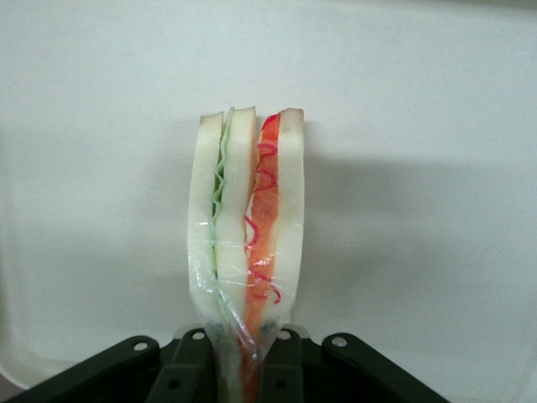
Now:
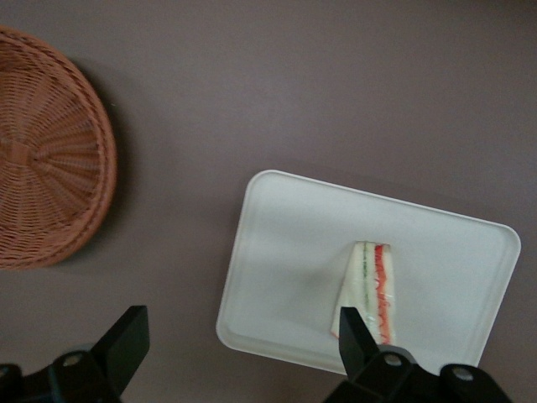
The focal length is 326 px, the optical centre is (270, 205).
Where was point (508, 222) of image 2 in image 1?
out of view
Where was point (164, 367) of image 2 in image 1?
out of view
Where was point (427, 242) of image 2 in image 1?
[435, 99]
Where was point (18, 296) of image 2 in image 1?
out of view
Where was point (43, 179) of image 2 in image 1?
out of view
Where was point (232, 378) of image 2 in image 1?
out of view
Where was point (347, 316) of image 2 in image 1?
on the gripper
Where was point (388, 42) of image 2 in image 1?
out of view
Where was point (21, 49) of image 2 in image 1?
out of view
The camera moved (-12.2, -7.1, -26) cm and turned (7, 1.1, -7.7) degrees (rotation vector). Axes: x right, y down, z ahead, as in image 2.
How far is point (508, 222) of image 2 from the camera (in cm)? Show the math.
Same point in image 1: out of view, so can't triangulate
Depth ≈ 43.0 cm
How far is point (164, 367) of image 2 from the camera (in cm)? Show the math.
Same point in image 1: out of view, so can't triangulate
Depth ≈ 48.4 cm
